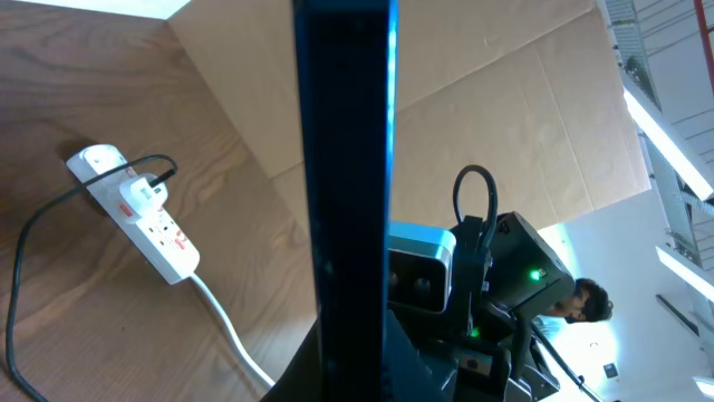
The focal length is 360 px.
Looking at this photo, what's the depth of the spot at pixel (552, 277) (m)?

0.256 m.

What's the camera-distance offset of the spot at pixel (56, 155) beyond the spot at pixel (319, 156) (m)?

0.384 m.

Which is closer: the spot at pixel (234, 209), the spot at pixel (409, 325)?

The spot at pixel (409, 325).

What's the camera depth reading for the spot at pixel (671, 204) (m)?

3.315 m.

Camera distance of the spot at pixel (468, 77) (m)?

0.749 m.

